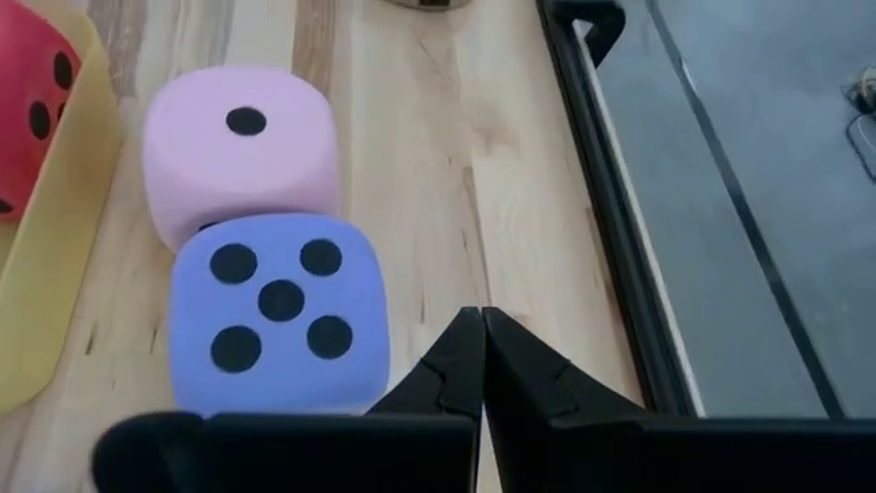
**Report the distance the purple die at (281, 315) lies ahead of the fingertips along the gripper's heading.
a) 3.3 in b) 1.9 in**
b

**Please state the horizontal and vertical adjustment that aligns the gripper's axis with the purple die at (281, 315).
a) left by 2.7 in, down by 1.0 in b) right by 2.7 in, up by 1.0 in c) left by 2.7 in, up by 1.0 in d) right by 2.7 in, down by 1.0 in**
a

